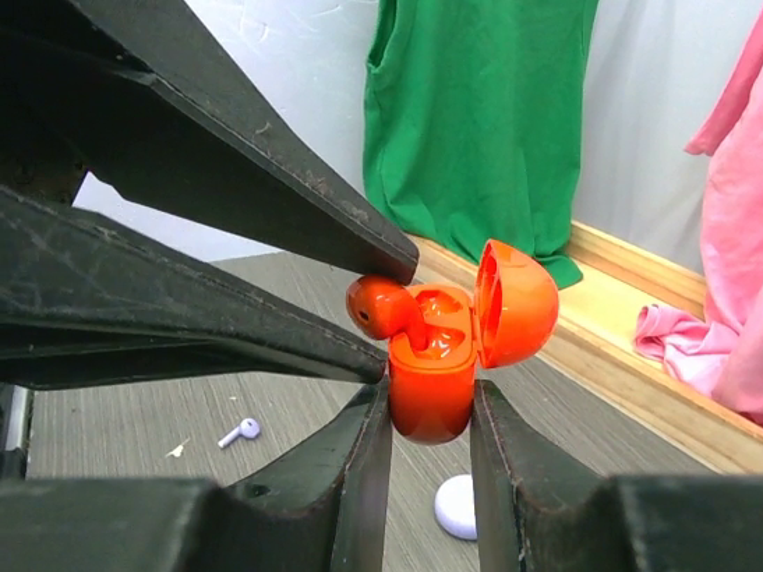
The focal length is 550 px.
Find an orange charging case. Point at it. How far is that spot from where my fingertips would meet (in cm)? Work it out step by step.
Where the fingertips would meet: pixel (430, 390), depth ≈ 14.9 cm
Orange charging case: pixel (500, 328), depth ≈ 11.4 cm
Forward = object depth − fingertip depth = 11.4 − 14.9 = -3.5 cm
Right of the fingertips ≈ 1.5 cm
Down from the fingertips ≈ -1.7 cm
Distance = √(forward² + right² + down²) = √((-3.5)² + 1.5² + (-1.7)²) = 4.2 cm
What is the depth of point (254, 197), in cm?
10.8
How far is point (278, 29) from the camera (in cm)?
63.6
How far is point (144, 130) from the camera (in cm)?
9.3
